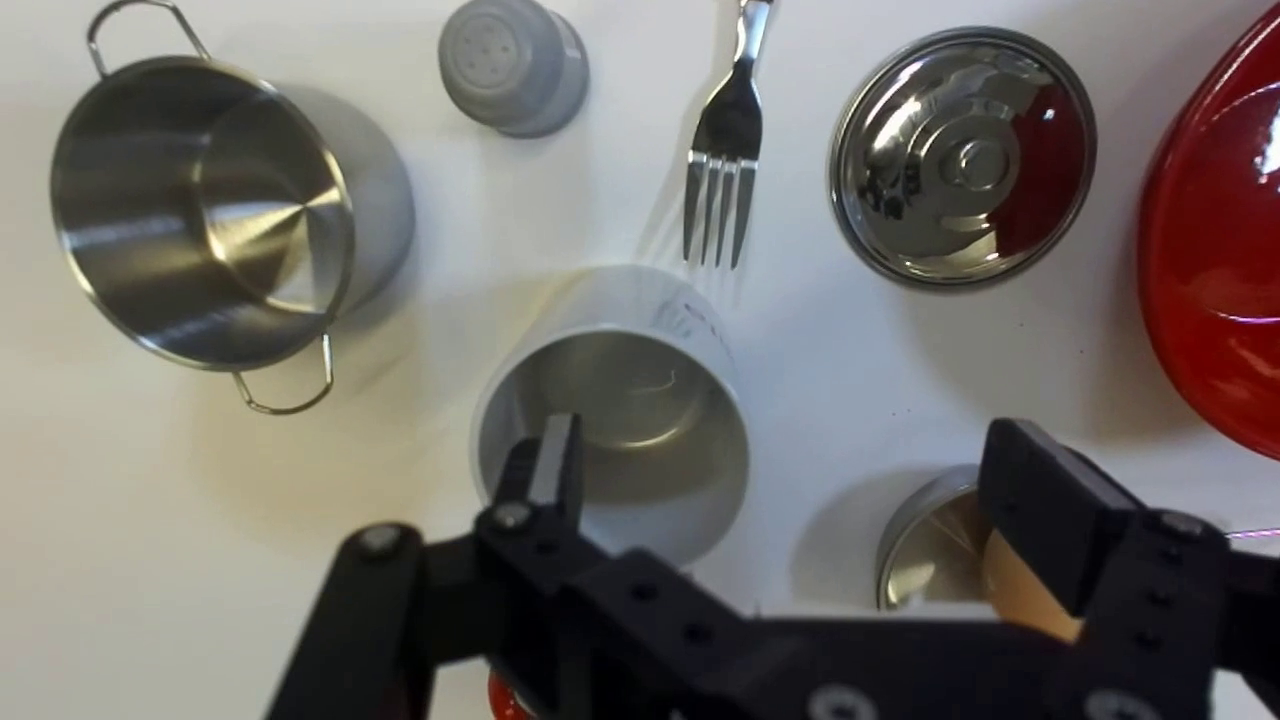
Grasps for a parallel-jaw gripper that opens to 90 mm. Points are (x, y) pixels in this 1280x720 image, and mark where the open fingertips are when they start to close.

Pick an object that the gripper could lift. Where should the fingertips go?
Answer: [[289, 290], [306, 383]]

